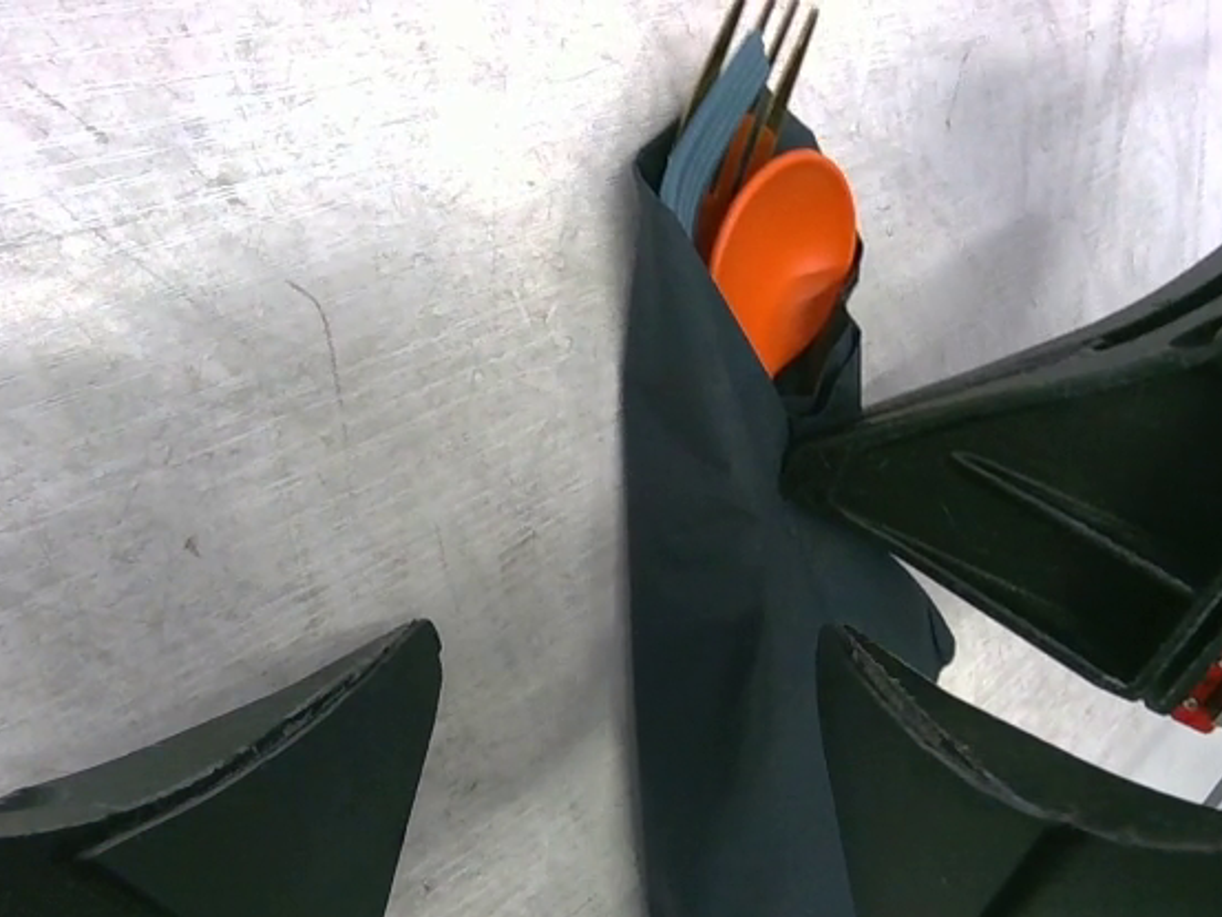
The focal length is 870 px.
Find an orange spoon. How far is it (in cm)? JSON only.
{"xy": [783, 248], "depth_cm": 17.4}
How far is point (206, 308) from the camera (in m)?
0.13
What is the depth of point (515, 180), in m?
0.15
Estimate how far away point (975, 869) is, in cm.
7.7
